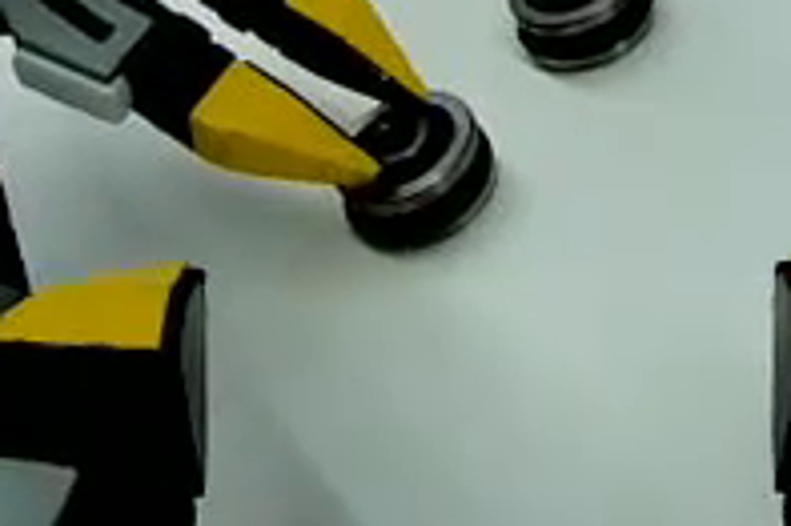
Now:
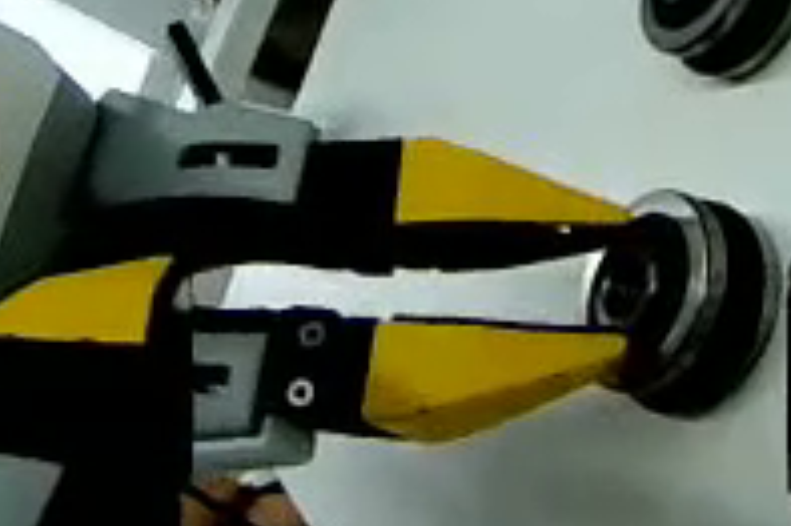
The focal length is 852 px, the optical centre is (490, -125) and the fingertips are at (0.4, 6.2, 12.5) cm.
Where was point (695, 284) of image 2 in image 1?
[442, 165]
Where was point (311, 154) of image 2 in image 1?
out of view
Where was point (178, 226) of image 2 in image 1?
out of view
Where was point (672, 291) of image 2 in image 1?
[426, 159]
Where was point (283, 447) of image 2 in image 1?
[113, 103]
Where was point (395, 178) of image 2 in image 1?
out of view
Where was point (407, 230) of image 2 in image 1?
[284, 12]
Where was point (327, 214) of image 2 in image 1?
out of view
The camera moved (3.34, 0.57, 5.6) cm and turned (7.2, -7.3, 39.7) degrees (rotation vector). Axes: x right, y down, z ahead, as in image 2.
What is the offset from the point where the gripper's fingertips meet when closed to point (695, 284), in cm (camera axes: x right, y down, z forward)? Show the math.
Match in image 1: (442, 165)
Lens distortion: too large to triangulate
Depth ~ 13.4 cm
Right of the camera ~ 3.6 cm
Down from the camera ~ 7.2 cm
Offset = (right, down, depth) - fingertips = (3.6, 7.2, 13.4) - (0.4, 6.2, 12.5) = (3.2, 1.0, 0.9) cm
Would closing now pinch that exact spot? maybe
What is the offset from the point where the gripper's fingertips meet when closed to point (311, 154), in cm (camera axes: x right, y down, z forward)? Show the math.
Match in image 1: out of view, so can't triangulate
Depth ~ 17.5 cm
Right of the camera ~ -3.9 cm
Down from the camera ~ 6.1 cm
Offset = (right, down, depth) - fingertips = (-3.9, 6.1, 17.5) - (0.4, 6.2, 12.5) = (-4.3, -0.1, 5.0) cm
Would closing now pinch that exact spot? no
